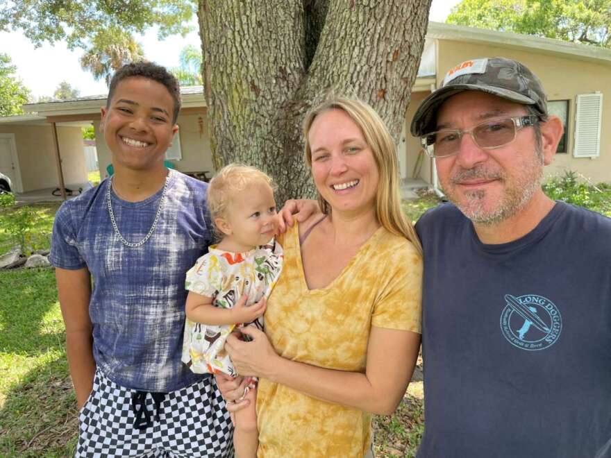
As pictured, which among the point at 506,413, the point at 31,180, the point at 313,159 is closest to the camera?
the point at 506,413

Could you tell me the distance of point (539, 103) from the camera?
4.93ft

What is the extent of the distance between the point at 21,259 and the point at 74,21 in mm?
7030

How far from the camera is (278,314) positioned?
186 centimetres

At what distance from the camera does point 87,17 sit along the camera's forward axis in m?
11.5

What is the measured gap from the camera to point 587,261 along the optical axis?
1.36m

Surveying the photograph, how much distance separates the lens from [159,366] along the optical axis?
1.98 m

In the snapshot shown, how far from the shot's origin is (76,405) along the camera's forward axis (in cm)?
379

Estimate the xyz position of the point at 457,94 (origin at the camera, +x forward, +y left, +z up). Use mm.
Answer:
(1614, -576, 510)

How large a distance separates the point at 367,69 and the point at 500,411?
2.08 m

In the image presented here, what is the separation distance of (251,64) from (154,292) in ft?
5.35

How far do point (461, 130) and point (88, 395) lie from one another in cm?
215

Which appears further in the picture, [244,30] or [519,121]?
[244,30]

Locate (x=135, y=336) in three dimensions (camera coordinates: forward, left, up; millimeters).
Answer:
(1952, 783, -492)

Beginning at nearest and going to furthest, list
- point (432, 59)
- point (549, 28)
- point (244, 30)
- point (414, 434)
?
point (244, 30) → point (414, 434) → point (432, 59) → point (549, 28)

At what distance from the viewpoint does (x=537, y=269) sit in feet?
4.70

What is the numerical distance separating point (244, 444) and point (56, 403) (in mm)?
2850

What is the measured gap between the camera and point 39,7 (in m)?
11.1

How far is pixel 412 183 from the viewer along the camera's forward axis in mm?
14461

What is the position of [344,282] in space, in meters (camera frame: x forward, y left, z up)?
(1.73, -0.16, -0.22)

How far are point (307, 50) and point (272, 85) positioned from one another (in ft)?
1.62

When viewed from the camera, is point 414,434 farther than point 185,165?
No
